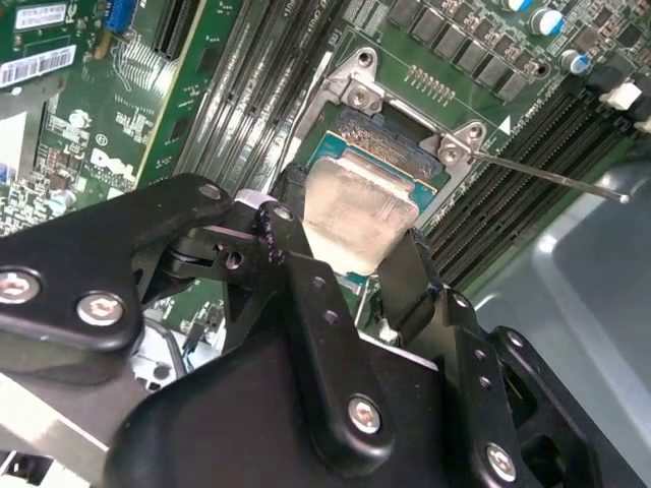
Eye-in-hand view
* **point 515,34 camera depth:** 14.8 cm
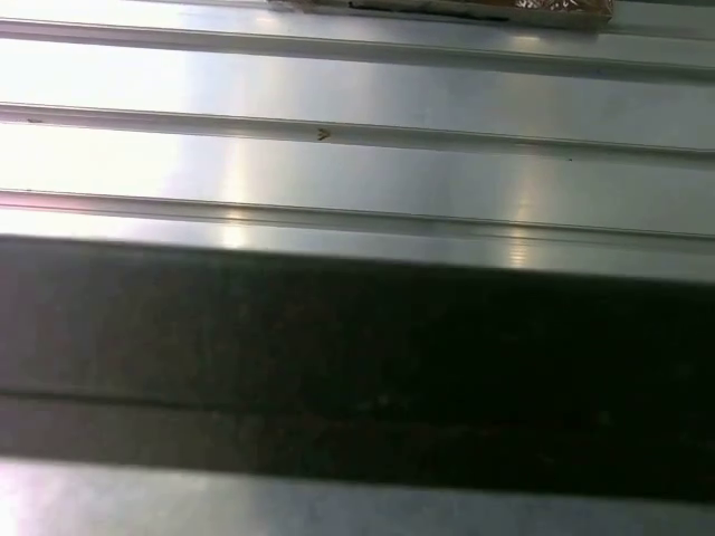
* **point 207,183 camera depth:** 19.9 cm
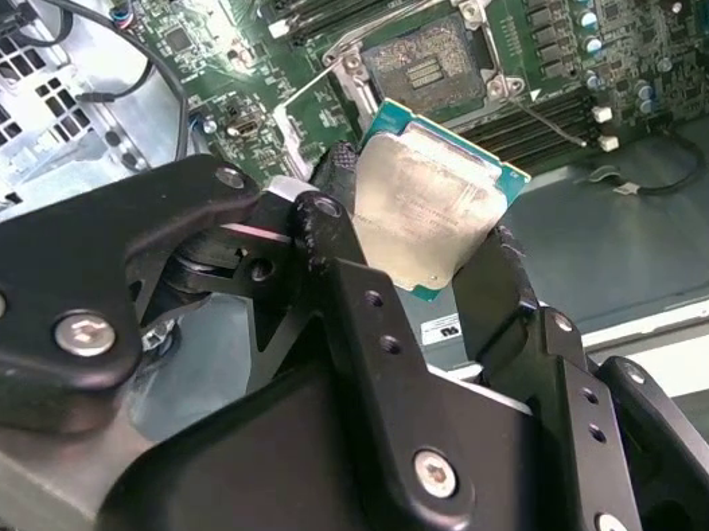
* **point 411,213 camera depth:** 13.8 cm
